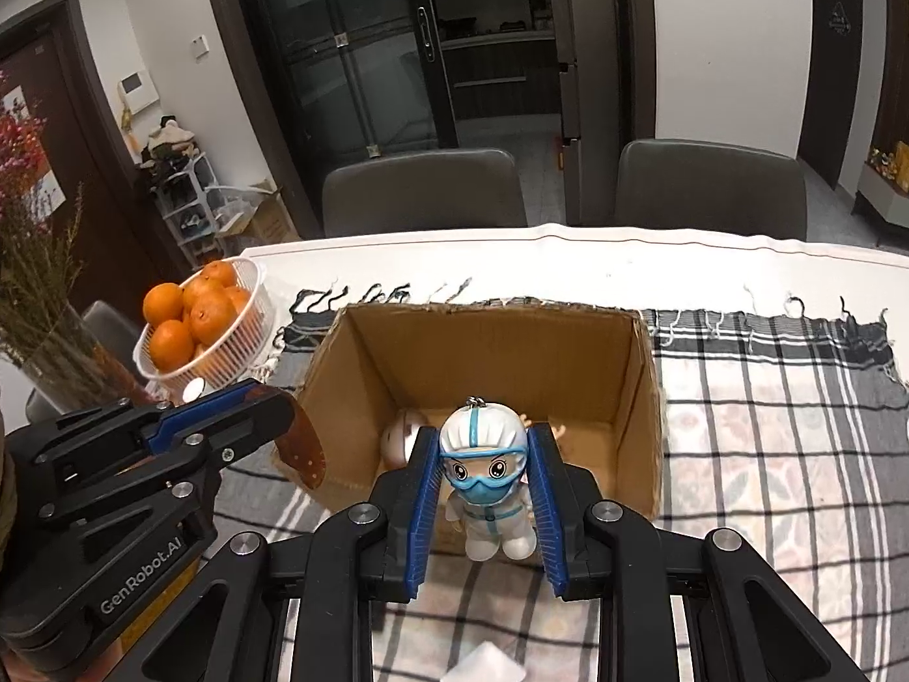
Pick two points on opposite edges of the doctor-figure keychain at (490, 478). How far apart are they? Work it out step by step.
Real span ≈ 2.1 cm
Opposite edges: (449, 483), (521, 476)
Span in pixels = sqrt((521 - 449)^2 + (483 - 476)^2) = 72 px
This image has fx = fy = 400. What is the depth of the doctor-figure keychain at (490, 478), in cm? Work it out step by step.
Depth = focal length * real span / span in pixels = 400 * 2.1 / 72 = 11.7 cm
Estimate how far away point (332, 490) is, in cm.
21.9
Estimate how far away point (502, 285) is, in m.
0.529
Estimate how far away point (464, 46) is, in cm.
254.0
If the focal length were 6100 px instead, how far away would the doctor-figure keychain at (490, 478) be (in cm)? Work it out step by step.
Depth = focal length * real span / span in pixels = 6100 * 2.1 / 72 = 177.9 cm
